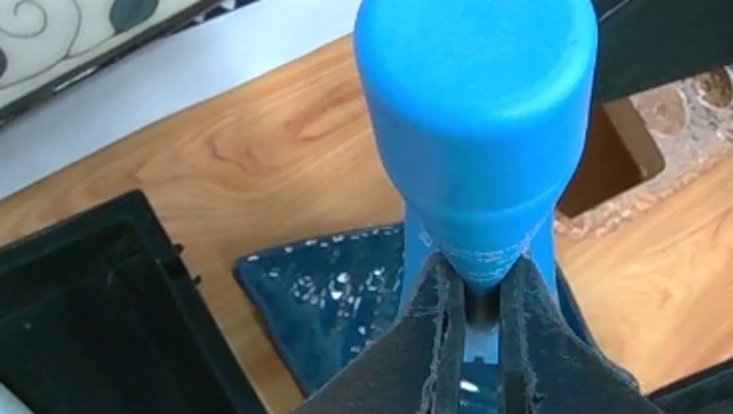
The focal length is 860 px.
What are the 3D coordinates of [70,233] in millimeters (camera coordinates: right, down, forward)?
(-107, 9, 335)

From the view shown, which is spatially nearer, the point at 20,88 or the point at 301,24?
the point at 20,88

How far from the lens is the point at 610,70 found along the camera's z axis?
19.8 cm

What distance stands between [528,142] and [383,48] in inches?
0.75

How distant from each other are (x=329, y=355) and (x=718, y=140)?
29.8cm

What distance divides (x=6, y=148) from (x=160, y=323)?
10.4 cm

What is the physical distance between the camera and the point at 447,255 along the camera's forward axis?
12.6cm

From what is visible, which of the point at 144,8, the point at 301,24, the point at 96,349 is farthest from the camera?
the point at 301,24

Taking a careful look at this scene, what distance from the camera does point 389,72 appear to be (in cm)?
9.5

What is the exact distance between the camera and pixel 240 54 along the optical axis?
0.46 metres

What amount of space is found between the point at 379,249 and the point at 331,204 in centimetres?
4.5

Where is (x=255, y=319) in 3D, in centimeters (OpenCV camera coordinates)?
(-5.1, 5.3, 42.4)

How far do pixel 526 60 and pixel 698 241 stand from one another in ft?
1.56

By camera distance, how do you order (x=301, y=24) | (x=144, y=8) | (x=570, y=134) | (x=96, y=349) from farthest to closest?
(x=301, y=24)
(x=144, y=8)
(x=96, y=349)
(x=570, y=134)

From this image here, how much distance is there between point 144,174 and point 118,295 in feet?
0.20

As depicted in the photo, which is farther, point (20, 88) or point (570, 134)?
point (20, 88)

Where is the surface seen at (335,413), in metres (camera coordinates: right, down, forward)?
(-0.003, 0.019, 0.083)

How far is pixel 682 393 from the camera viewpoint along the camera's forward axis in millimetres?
159

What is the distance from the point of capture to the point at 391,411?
0.08 meters

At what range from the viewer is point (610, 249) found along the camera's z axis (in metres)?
0.50

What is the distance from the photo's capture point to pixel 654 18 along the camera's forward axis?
18.4cm

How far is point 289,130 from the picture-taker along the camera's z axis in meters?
0.46

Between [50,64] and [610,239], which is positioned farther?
[610,239]
